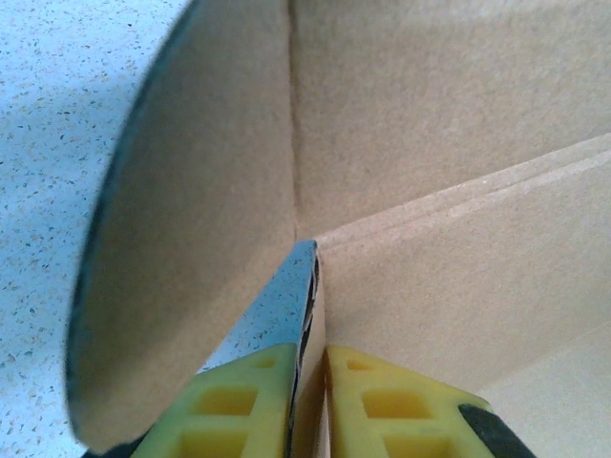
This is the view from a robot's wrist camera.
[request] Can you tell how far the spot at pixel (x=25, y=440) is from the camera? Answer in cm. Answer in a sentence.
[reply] As far as I can tell, the spot at pixel (x=25, y=440) is 20.9 cm from the camera.
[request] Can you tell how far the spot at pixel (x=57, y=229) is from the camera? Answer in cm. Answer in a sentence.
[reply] As far as I can tell, the spot at pixel (x=57, y=229) is 25.4 cm from the camera.
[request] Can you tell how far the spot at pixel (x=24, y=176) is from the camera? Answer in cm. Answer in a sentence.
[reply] As far as I can tell, the spot at pixel (x=24, y=176) is 26.4 cm from the camera.
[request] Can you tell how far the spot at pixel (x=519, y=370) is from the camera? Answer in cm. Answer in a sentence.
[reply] As far as I can tell, the spot at pixel (x=519, y=370) is 25.1 cm from the camera.
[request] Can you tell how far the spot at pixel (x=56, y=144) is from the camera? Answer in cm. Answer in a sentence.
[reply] As far as I can tell, the spot at pixel (x=56, y=144) is 27.5 cm from the camera.
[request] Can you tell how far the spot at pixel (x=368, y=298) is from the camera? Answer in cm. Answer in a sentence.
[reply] As far as I can tell, the spot at pixel (x=368, y=298) is 11.0 cm from the camera.
